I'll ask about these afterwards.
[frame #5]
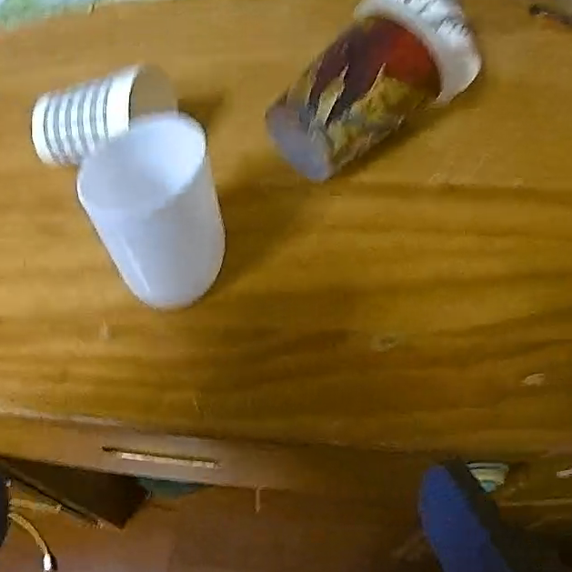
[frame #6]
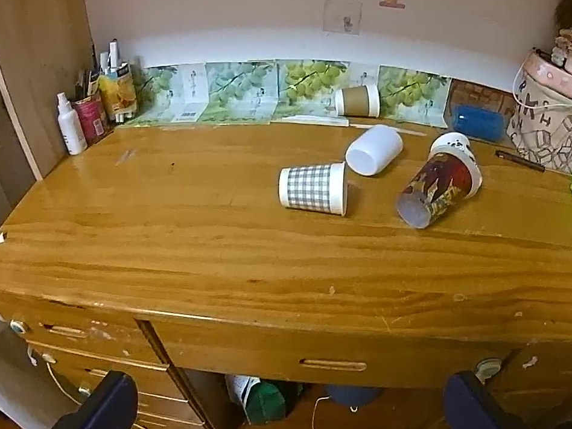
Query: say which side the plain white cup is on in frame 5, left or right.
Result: Left
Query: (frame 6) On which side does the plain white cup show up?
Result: Right
